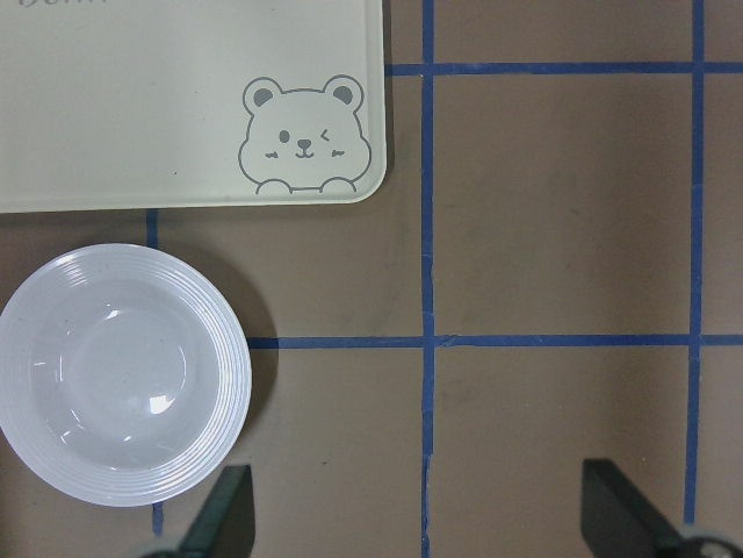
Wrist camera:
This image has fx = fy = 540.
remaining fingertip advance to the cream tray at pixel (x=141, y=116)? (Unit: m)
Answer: 0.328 meters.
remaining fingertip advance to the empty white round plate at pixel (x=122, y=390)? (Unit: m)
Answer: 0.316 meters.
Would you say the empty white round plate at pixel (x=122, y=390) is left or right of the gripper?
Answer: Left.
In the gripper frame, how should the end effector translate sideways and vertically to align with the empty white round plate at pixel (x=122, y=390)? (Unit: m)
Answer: Left by 0.239 meters, then down by 0.071 meters.
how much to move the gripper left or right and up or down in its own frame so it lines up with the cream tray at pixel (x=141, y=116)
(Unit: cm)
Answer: Left by 21.8 centimeters, then up by 17.1 centimeters.
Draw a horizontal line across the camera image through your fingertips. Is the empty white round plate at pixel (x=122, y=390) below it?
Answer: No.
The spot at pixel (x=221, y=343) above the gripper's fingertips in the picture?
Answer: Yes.
